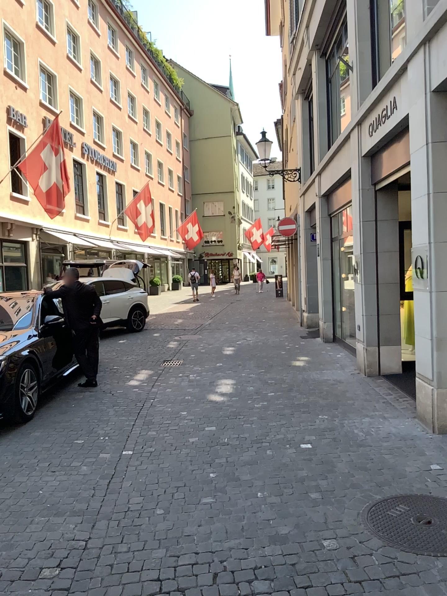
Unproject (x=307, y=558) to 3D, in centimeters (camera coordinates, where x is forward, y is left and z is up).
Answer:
(273, -45, -144)

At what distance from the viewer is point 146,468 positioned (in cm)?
415

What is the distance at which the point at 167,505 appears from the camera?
3.45 meters

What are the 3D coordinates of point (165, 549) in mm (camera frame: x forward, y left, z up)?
(2914, 346, -1482)

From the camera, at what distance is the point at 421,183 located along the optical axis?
15.1 ft

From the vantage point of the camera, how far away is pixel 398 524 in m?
3.02

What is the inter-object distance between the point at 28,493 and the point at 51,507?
0.35m

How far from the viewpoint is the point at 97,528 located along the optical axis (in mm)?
3191

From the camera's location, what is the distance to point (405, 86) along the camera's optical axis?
499 cm

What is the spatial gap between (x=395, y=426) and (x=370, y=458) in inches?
34.6

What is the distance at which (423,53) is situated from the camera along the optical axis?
14.9ft

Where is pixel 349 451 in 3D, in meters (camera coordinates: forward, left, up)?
(4.22, -1.06, -1.32)

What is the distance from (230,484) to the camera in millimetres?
3725

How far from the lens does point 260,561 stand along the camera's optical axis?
2736 mm
